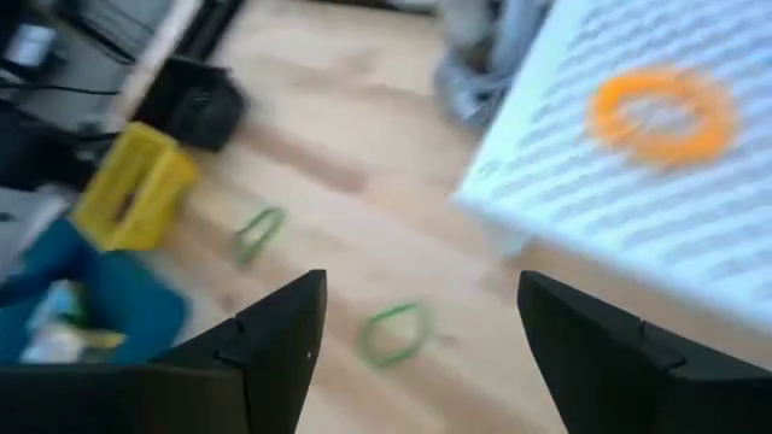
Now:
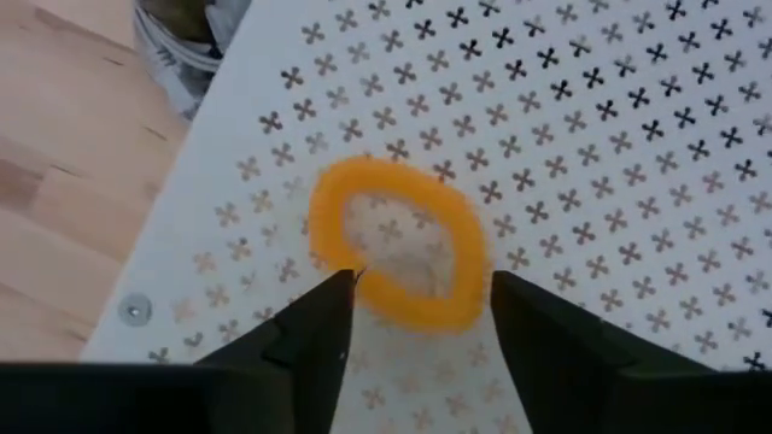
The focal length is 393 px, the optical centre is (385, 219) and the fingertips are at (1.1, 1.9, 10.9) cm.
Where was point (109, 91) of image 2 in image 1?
[413, 122]
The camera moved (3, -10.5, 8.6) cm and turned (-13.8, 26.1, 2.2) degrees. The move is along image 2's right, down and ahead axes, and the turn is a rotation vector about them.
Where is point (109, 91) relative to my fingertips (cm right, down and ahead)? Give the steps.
In image 1: (413, 122)
Lens distortion: small
Without the rotation = (413, 122) rotated by (13.8, -26.1, -2.2) degrees = (211, 1)
Disparity in x = 211 - 109 = 102 px
Pixels from centre = 211 - 385 = -174 px
Depth = (focal length · move right - pixels from centre · move ahead) / disparity = (393 · 3 - (-174) · 8.6) / 102 = (1179 - (-1496.4)) / 102 = 2675.4 / 102 = 26.2 cm
Right of the camera ≈ -18.7 cm
Down from the camera ≈ -8.7 cm
Offset = (right, down, depth) - fingertips = (-18.7, -8.7, 26.2) - (1.1, 1.9, 10.9) = (-19.8, -10.6, 15.3) cm
If I closed now, would that point be between the fingertips? no
